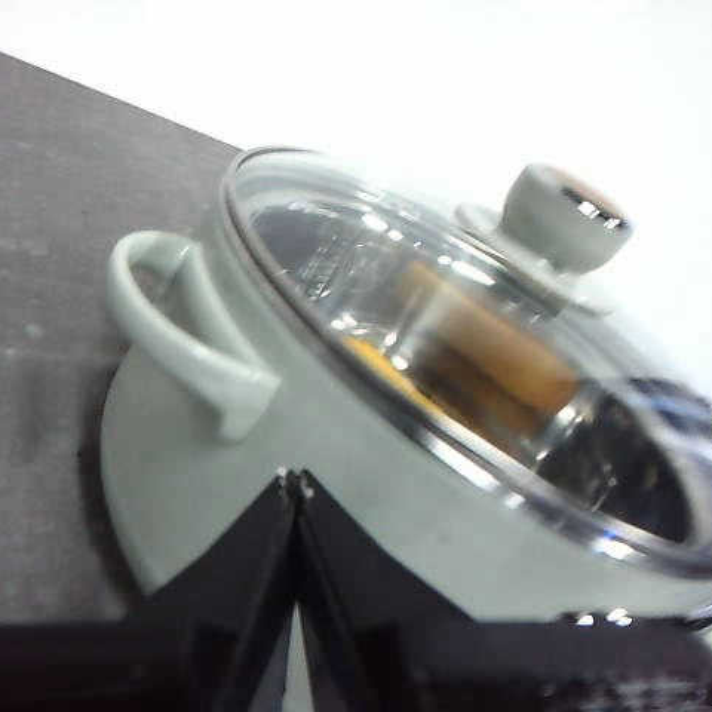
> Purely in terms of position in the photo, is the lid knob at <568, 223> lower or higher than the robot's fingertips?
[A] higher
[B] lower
[A]
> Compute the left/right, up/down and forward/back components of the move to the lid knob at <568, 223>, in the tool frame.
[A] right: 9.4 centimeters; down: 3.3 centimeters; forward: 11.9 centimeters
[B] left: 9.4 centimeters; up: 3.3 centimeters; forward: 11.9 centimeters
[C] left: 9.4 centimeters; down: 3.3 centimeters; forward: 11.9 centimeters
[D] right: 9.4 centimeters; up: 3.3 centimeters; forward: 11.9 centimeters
[D]
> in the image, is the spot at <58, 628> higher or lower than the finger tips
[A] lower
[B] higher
[A]
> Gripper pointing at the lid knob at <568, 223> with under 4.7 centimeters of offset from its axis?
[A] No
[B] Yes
[A]
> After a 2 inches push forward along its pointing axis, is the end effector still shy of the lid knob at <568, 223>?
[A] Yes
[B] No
[A]
